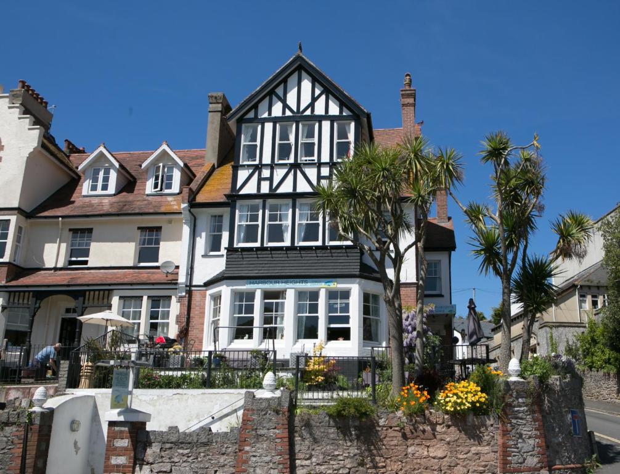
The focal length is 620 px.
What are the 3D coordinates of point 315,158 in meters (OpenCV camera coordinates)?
(0.23, -3.09, 24.38)

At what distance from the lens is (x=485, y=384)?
15328 mm

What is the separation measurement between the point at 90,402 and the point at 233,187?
1052 centimetres

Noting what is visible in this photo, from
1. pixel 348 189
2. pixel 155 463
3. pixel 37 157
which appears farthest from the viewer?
pixel 37 157

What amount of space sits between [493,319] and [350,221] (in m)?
50.1

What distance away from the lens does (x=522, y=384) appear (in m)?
15.1

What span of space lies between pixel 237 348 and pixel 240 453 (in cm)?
842

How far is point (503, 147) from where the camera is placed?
17797 millimetres

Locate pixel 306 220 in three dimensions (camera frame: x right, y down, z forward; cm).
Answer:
(-13, -63, 2377)

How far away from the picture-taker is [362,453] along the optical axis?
1452cm

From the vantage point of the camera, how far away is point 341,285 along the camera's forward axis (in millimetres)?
22172

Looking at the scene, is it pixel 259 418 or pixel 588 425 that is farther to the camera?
pixel 588 425

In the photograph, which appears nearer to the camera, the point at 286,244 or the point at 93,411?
the point at 93,411

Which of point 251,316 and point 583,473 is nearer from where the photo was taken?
point 583,473

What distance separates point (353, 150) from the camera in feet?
73.0

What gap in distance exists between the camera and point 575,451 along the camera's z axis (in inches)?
622

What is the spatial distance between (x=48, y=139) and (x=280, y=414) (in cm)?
2229

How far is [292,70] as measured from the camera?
25.0 m

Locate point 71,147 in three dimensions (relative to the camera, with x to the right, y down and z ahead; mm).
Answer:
(-12552, -4693, 32625)

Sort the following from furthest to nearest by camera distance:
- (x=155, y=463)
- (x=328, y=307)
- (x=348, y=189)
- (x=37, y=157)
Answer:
(x=37, y=157), (x=328, y=307), (x=348, y=189), (x=155, y=463)

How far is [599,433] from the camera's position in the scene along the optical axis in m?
21.2

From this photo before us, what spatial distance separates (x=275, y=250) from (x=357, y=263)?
3.18m

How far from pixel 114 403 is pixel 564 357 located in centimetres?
1201
